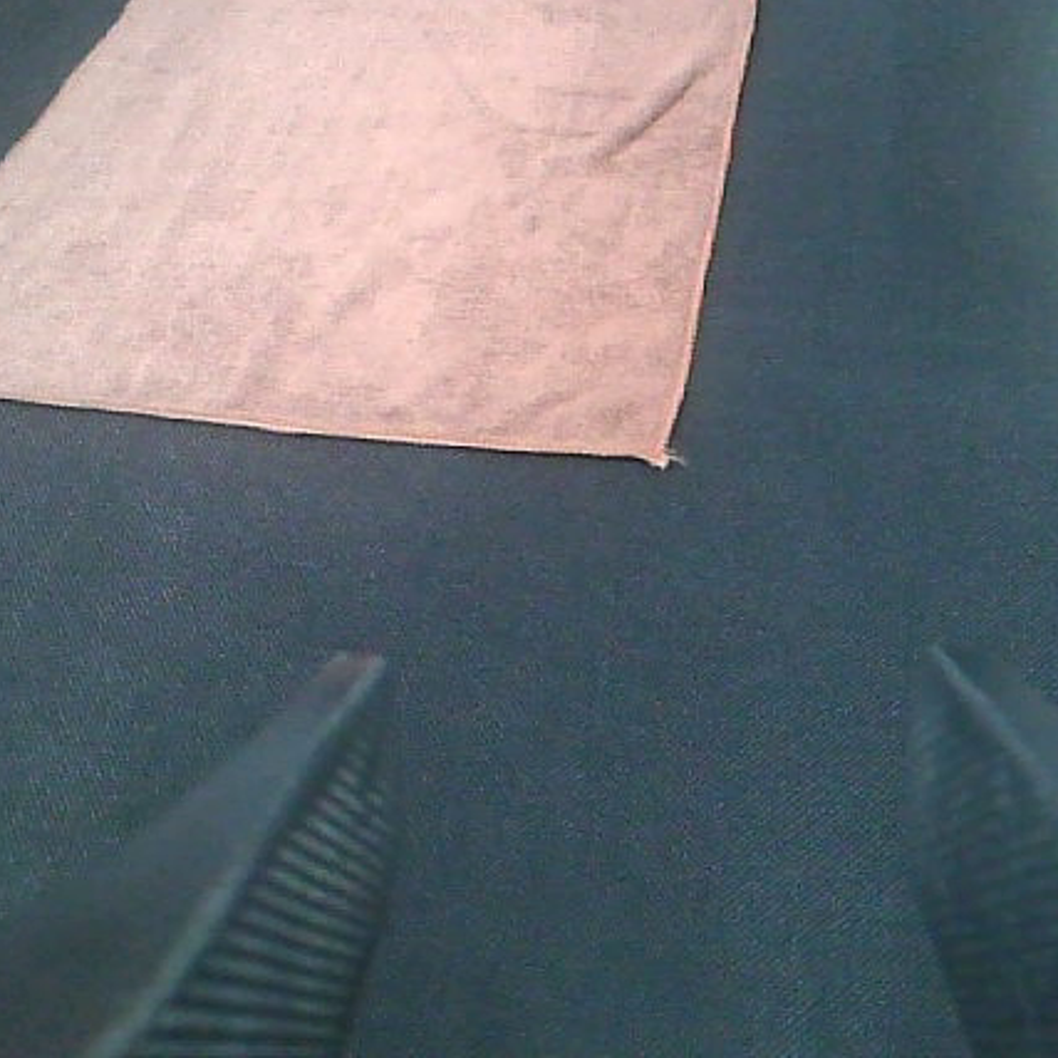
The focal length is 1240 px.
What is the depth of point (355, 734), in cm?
10.3
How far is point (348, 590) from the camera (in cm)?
41.9
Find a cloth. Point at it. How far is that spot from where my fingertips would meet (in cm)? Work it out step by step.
Where the fingertips would meet: at (646, 742), depth ~ 12.0 cm
Cloth: at (365, 196), depth ~ 55.0 cm
Ahead = object depth - fingertip depth = 55.0 - 12.0 = 43.0 cm
Right of the fingertips ~ -12.4 cm
Down from the fingertips ~ -13.0 cm
Total distance = sqrt(ahead**2 + right**2 + down**2) = sqrt(43.0**2 + (-12.4)**2 + (-13.0)**2) = 46.6 cm
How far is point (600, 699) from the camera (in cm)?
38.9
